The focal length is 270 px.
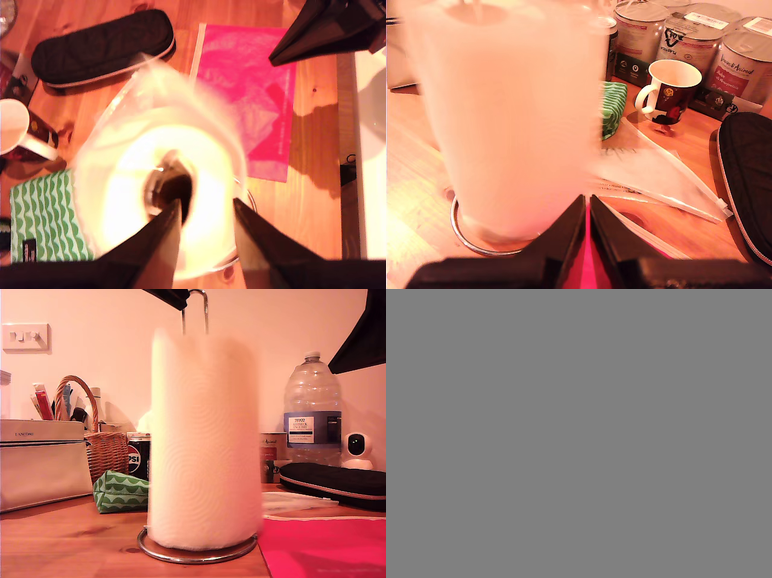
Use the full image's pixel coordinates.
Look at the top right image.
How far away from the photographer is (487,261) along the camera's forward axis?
5.6 cm

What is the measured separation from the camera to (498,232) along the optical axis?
285 millimetres

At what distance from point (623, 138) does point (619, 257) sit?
35.7cm

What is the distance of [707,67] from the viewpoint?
1.523ft

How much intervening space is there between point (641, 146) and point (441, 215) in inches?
11.11

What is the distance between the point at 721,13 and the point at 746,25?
58mm

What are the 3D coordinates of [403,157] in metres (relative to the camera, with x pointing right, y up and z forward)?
(-0.245, -0.016, 0.373)

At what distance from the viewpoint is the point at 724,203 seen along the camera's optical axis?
13.57 inches

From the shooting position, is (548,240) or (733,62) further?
(733,62)

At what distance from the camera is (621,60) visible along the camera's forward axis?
529mm

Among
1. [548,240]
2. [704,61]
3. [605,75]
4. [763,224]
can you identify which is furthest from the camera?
[605,75]

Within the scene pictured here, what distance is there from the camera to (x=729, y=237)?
317 millimetres

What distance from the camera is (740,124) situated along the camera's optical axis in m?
0.398

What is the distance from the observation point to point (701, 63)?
458 millimetres

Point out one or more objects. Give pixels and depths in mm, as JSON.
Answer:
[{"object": "mug", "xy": [670, 90], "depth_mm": 408}]

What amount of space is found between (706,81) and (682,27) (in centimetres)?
9.8

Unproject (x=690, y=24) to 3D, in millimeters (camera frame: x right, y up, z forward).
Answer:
(183, 208, 468)

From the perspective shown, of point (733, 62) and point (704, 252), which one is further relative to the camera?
point (733, 62)
